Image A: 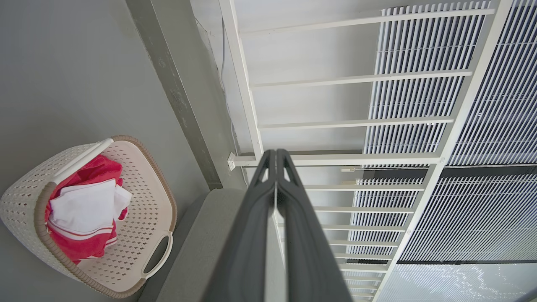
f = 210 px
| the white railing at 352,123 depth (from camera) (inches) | 33.1 |
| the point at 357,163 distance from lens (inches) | 37.9 |
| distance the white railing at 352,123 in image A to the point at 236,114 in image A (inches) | 23.3 |
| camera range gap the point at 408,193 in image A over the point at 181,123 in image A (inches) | 12.0 |
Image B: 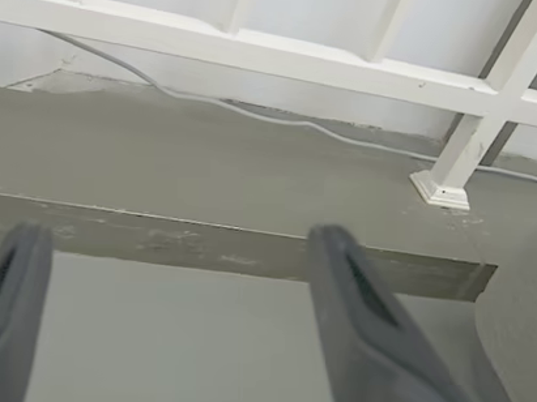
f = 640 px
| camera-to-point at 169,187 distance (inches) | 31.6 |
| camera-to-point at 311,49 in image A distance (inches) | 36.0 |
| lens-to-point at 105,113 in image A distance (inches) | 19.3 |
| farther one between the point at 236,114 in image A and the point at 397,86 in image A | point at 236,114 in image A |
